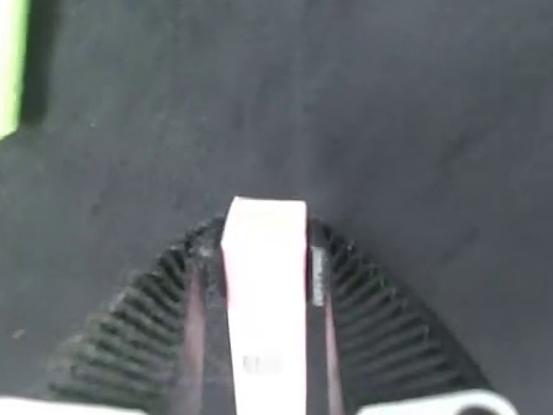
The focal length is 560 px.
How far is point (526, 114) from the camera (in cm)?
15.2
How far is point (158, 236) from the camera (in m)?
0.157
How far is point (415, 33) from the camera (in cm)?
14.1
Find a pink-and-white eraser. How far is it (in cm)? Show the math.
Location: (257, 306)
Edges: (228, 319), (305, 319)
Size in pixels = 305 - 228 = 77 px
Actual size ≈ 1.7 cm
Distance = focal length * actual size / size in pixels = 560 * 1.7 / 77 = 12.4 cm
